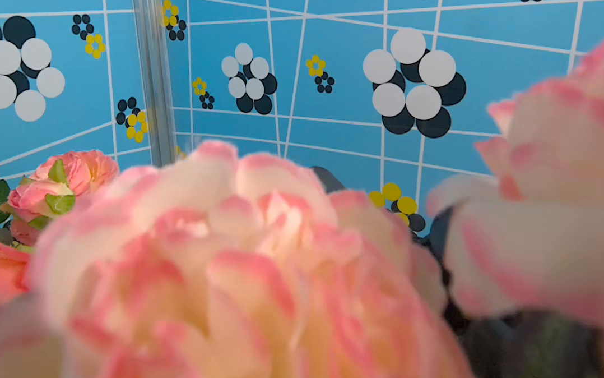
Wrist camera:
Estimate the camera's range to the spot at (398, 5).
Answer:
Looks like 0.494 m.
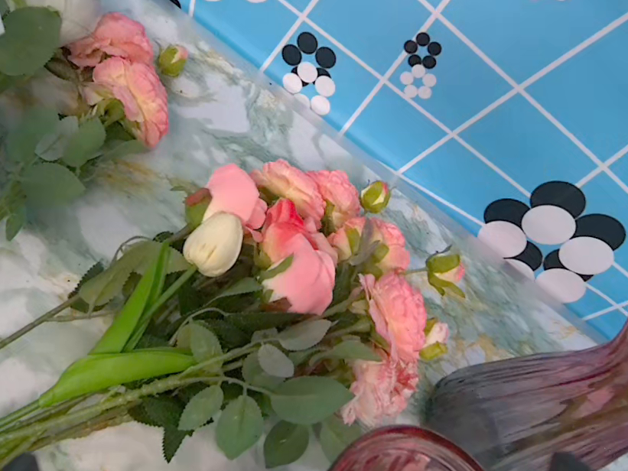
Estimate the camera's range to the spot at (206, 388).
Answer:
Looks like 0.339 m.
